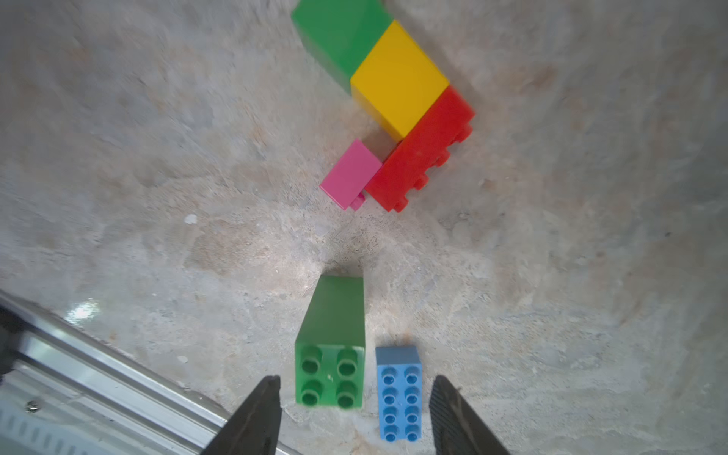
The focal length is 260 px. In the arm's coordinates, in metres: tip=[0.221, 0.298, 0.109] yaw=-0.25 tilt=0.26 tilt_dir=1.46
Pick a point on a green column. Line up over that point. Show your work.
Green column: pixel (333, 315)
Where the gripper would land: (357, 351)
Offset right in the image ≈ -0.013 m
Offset up in the image ≈ 0.004 m
Image right, in the arm's axes = (cos(yaw), sin(yaw)) = (cos(-0.25), sin(-0.25)) = (0.969, -0.247)
Image up, in the arm's axes = (-sin(yaw), cos(yaw)) = (0.247, 0.969)
Move = offset right × image right + offset up × image up = -0.013 × (0.969, -0.247) + 0.004 × (0.247, 0.969) = (-0.012, 0.007) m
New position = tip + move = (0.221, 0.298) + (-0.012, 0.007) = (0.209, 0.305) m
Length of the move = √((-0.012)² + 0.007²) = 0.014 m
Lined up before the move (within 0.02 m)? 0.014 < 0.02, so yes
